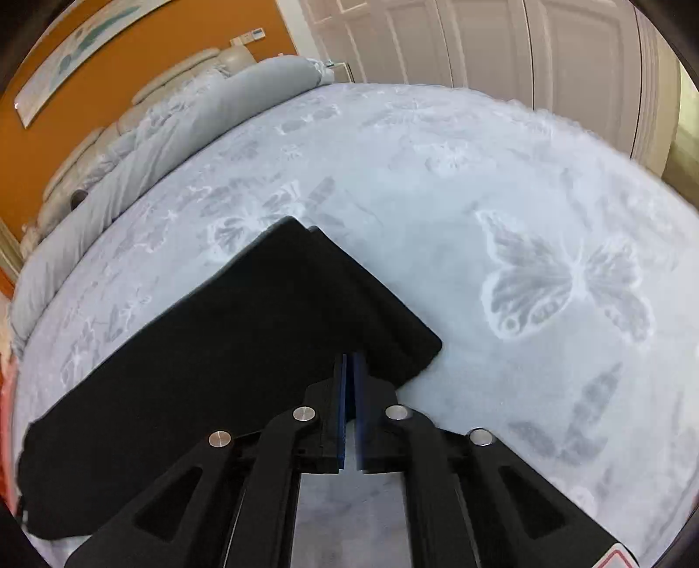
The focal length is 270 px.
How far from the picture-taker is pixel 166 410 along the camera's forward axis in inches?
5.26

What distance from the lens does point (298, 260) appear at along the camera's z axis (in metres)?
0.172

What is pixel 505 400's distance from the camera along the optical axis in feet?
0.327

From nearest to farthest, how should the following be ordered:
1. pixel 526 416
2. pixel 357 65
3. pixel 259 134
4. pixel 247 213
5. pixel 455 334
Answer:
pixel 526 416
pixel 455 334
pixel 247 213
pixel 259 134
pixel 357 65

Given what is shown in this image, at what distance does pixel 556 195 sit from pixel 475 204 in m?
0.075

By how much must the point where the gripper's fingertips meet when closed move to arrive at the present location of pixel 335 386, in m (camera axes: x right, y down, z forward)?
(-0.007, -0.005, -0.039)

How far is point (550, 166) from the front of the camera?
0.177 m

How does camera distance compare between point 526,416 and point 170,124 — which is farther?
point 170,124

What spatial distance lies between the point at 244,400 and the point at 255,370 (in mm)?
18

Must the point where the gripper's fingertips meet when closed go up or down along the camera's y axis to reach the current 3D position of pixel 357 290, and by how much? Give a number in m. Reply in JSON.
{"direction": "up", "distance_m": 0.039}

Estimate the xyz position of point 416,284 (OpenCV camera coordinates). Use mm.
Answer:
(36, -6, 148)

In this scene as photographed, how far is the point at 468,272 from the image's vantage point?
0.143 m

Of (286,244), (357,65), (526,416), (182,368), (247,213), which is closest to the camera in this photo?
(526,416)

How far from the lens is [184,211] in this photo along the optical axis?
1.089 feet

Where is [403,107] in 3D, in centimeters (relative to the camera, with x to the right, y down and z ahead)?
(7.7, -27.7, 32.9)

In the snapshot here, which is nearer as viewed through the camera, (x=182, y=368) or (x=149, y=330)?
(x=182, y=368)

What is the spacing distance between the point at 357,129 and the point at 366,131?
20 millimetres

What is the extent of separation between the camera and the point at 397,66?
1.059 m

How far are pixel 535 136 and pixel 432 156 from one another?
5.49 inches

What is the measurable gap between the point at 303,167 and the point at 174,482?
0.983 ft

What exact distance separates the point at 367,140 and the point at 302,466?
1.034ft

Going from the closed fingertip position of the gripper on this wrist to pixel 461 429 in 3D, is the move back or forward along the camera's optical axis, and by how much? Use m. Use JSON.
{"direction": "back", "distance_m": 0.030}

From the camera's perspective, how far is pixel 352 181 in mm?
228

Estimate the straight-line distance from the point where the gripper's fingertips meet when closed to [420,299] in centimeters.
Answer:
5.1

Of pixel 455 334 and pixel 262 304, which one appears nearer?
pixel 455 334

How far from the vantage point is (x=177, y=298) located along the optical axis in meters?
0.208

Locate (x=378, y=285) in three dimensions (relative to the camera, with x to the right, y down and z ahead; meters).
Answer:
(0.015, -0.005, 0.148)
